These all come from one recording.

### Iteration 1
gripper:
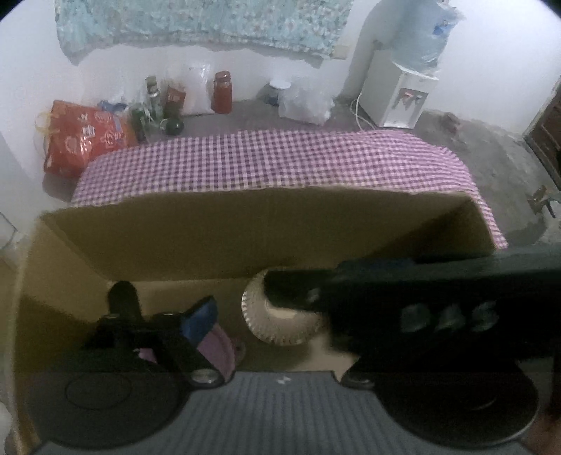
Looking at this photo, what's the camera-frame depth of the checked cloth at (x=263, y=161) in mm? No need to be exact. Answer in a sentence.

The range from the camera to the checked cloth at (x=263, y=161) is 322 mm.

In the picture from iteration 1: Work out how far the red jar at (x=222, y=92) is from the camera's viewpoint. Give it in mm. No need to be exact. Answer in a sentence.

The distance from the camera to the red jar at (x=222, y=92) is 1054 mm.


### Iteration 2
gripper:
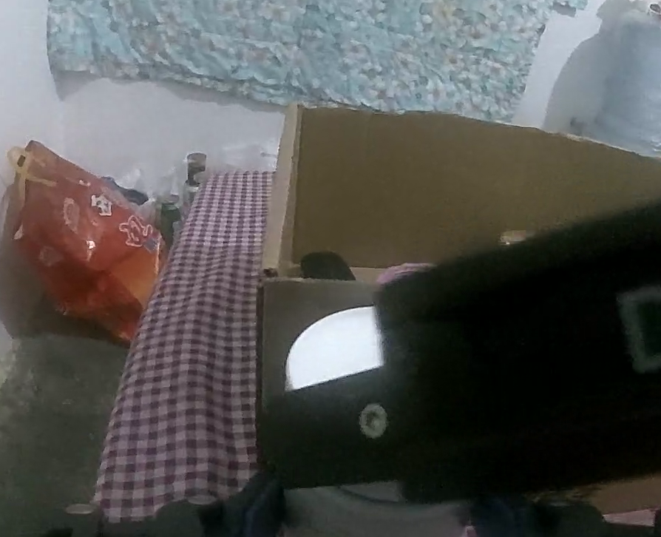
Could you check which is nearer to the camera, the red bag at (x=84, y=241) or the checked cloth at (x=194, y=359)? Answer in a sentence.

The red bag at (x=84, y=241) and the checked cloth at (x=194, y=359) differ in depth, and the closer of them is the checked cloth.

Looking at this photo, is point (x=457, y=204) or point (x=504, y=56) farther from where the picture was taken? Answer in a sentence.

Ranking point (x=457, y=204) and point (x=504, y=56) by depth, the farther comes out as point (x=504, y=56).

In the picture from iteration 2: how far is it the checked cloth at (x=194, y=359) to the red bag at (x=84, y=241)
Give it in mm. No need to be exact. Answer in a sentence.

Measured point to point, the checked cloth at (x=194, y=359) and the red bag at (x=84, y=241) are 713 mm apart.

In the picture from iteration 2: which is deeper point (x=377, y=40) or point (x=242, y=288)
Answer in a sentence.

When point (x=377, y=40) and point (x=242, y=288) are compared by camera distance, the farther is point (x=377, y=40).

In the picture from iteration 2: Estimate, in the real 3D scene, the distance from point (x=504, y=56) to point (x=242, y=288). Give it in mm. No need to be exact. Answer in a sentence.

Going straight from point (x=504, y=56) to point (x=242, y=288) covers 1335 mm.

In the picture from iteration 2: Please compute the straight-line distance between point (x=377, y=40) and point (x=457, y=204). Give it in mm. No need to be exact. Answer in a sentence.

The Euclidean distance from point (x=377, y=40) to point (x=457, y=204) measures 1132 mm.

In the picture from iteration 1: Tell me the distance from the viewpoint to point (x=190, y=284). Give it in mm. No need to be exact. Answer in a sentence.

From the lens, point (x=190, y=284) is about 224 mm away.

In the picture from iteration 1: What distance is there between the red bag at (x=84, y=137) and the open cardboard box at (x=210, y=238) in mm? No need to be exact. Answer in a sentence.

In the real scene, the red bag at (x=84, y=137) and the open cardboard box at (x=210, y=238) are separated by 748 mm, point to point.

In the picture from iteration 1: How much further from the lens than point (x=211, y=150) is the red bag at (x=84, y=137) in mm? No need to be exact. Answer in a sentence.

Taking point (x=211, y=150) as the reference, the red bag at (x=84, y=137) is farther away by 261 mm.

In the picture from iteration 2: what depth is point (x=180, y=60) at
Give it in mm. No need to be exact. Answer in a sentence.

The distance between the lens and point (x=180, y=60) is 1309 mm.

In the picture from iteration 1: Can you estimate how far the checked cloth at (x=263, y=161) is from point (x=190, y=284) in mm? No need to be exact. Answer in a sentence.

From point (x=190, y=284) to the checked cloth at (x=263, y=161) it is 179 mm.

